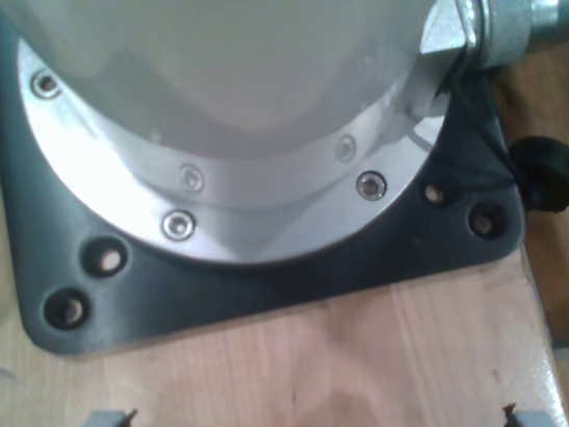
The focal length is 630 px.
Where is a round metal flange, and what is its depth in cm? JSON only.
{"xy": [225, 228], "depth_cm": 15.3}
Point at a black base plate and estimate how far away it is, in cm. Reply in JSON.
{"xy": [162, 294], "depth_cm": 18.0}
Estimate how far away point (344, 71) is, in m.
0.082
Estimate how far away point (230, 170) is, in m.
0.106
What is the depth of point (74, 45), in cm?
7.1
